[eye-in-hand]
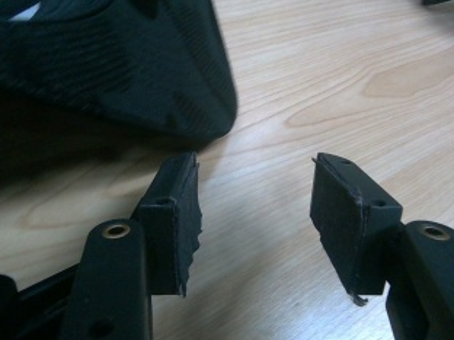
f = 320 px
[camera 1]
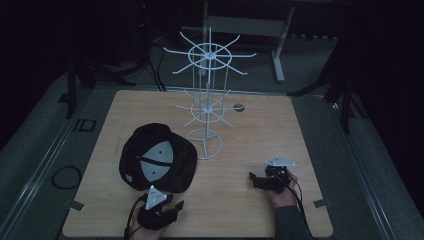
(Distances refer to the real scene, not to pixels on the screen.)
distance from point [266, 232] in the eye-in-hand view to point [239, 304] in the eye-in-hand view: 3 cm.
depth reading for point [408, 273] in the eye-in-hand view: 7 cm.
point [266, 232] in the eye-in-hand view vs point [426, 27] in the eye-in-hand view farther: Point [426, 27] in the eye-in-hand view.
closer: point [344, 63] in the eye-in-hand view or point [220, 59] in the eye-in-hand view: Point [220, 59] in the eye-in-hand view.
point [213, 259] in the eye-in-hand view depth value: 11 cm.
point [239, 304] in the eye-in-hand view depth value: 11 cm.
